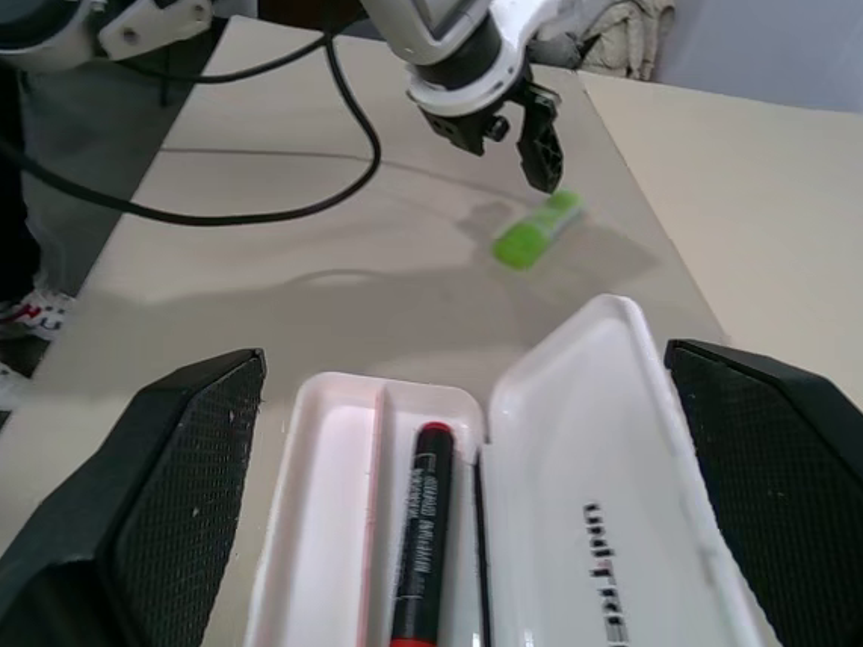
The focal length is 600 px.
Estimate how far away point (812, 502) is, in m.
0.066
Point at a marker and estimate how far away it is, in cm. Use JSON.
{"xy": [426, 508], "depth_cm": 25.0}
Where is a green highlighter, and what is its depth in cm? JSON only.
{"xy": [525, 242], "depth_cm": 41.3}
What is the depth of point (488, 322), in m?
0.361
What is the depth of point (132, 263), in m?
0.342
